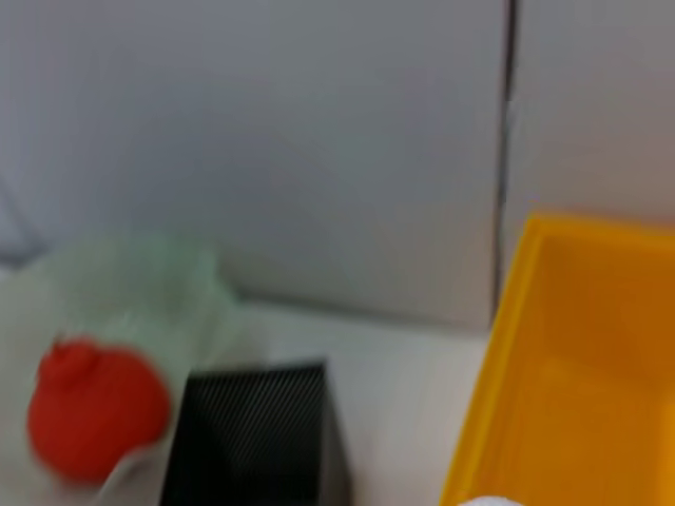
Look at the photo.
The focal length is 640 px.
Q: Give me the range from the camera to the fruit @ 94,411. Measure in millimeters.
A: Looks like 387 mm.
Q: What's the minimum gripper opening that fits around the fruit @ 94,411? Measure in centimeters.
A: Roughly 8.2 cm.
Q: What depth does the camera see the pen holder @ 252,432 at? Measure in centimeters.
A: Around 35.4 cm.
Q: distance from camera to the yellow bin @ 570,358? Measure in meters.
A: Roughly 0.404 m.
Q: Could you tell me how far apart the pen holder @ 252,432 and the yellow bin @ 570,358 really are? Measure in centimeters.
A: I'd say 20.2 cm.
